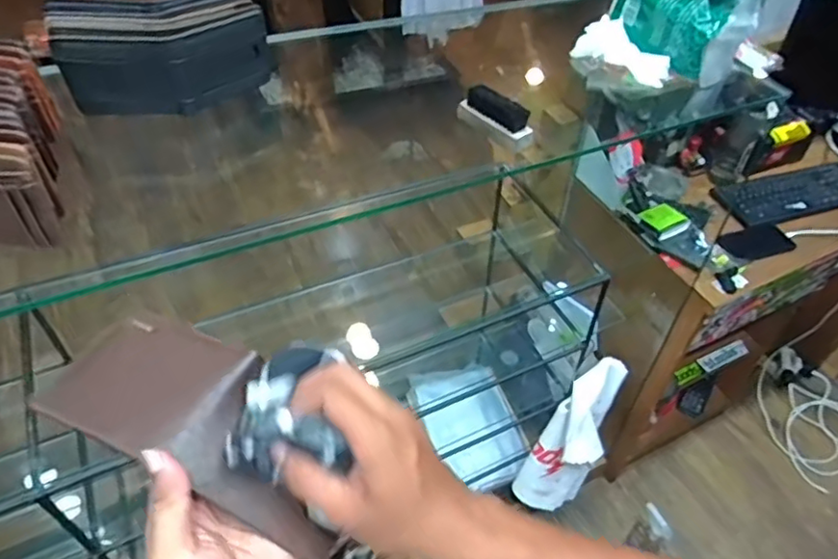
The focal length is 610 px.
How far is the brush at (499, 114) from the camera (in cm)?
71.1
